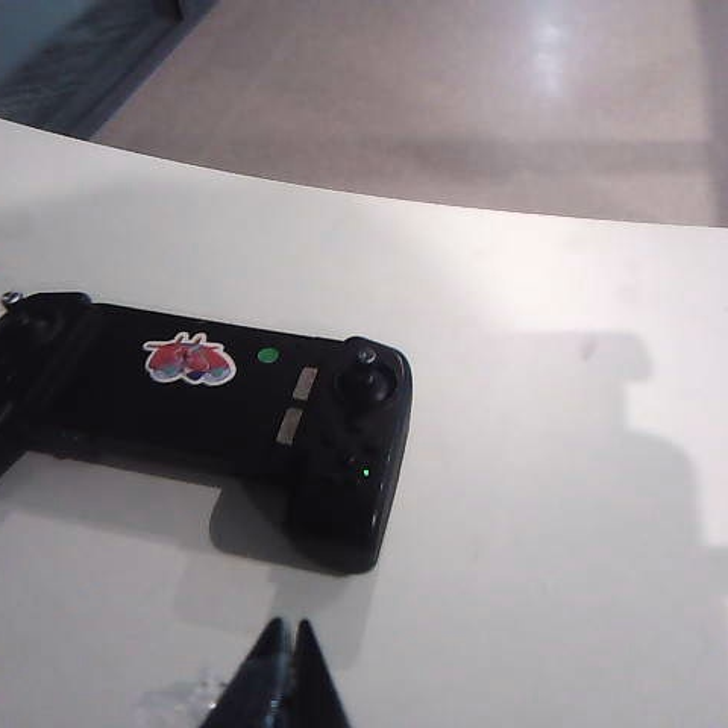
[request] How long does the reddish sticker measure from end to end?
[reply] About 1.6 inches
[request] The reddish sticker — depth?
[reply] About 13.5 inches
[request] Depth to the remote control, please.
[reply] About 13.2 inches
